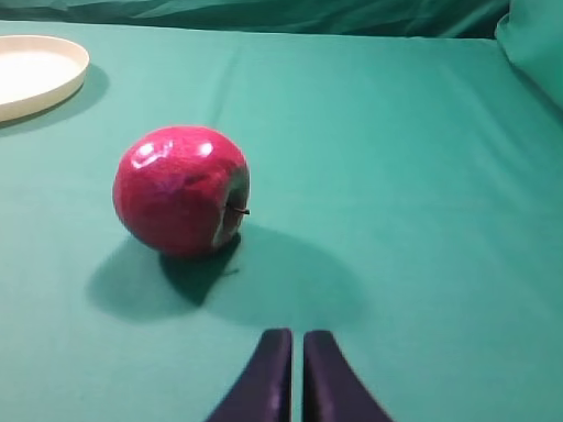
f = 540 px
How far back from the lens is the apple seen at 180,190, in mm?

299 mm

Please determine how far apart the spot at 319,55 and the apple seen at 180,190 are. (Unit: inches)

14.7 in

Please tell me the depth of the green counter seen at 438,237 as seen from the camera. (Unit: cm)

36.1 cm

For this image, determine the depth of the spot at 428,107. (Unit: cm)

51.2 cm

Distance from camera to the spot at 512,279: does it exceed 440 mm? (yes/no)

No

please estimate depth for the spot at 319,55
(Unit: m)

0.617 m

